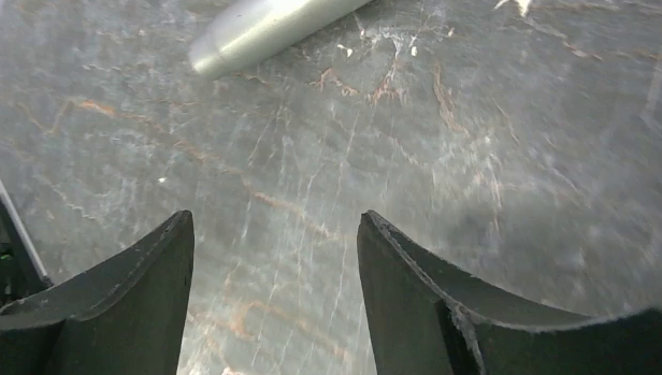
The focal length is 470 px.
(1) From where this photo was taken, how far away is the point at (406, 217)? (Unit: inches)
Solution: 7.6 inches.
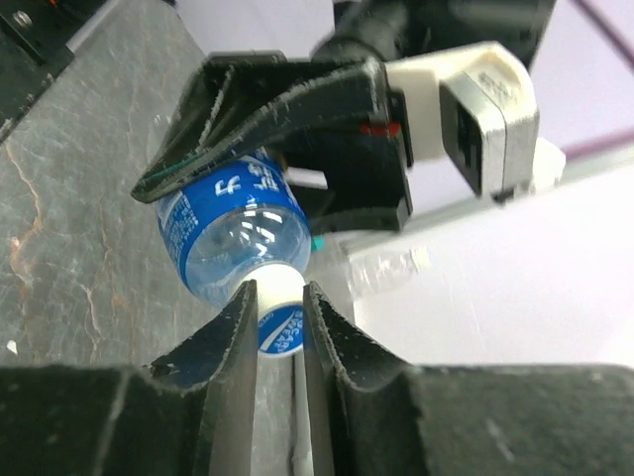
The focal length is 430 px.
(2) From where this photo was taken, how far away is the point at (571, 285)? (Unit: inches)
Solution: 31.6 inches.
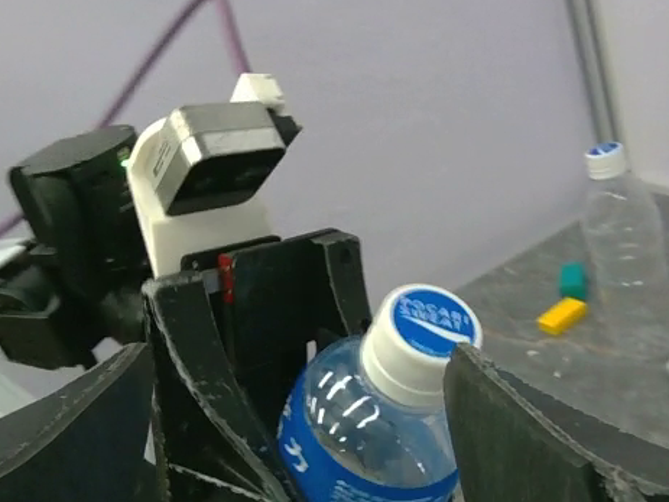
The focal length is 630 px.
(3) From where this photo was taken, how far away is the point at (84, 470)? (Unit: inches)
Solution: 3.9 inches.
